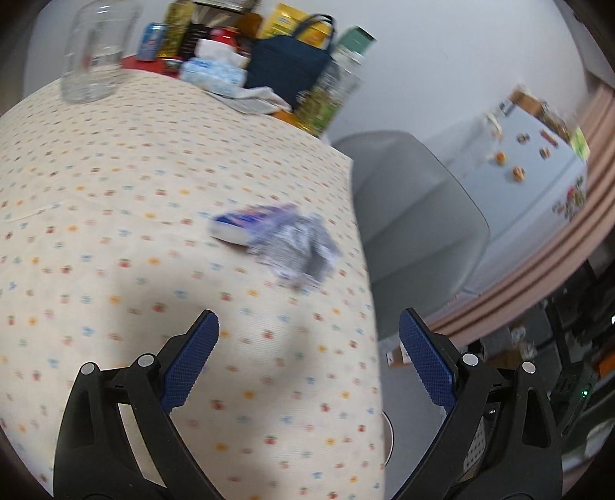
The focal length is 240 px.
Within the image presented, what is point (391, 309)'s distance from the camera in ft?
1.61

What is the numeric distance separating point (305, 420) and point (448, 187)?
0.58m

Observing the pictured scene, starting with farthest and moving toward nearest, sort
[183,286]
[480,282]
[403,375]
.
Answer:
[403,375] → [480,282] → [183,286]

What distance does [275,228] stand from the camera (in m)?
0.20

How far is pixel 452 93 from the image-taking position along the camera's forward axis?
2.424ft

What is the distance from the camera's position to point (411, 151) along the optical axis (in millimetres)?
541

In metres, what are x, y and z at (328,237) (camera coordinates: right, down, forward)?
(0.019, -0.008, 0.217)

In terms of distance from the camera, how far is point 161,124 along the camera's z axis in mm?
253

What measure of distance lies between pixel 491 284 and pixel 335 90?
1.22 m

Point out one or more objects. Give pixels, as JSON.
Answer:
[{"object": "glass jar", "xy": [96, 50]}]

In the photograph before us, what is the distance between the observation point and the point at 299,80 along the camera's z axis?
1.538ft

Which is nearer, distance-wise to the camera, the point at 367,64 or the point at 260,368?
the point at 260,368

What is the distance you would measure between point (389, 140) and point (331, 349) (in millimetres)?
545

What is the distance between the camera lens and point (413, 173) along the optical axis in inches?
21.15

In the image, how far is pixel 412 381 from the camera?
3.900 feet

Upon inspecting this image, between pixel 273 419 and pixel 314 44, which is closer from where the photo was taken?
pixel 273 419

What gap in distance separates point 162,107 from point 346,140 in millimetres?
435

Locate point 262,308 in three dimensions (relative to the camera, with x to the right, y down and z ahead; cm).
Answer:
(-3.8, 5.2, 19.3)
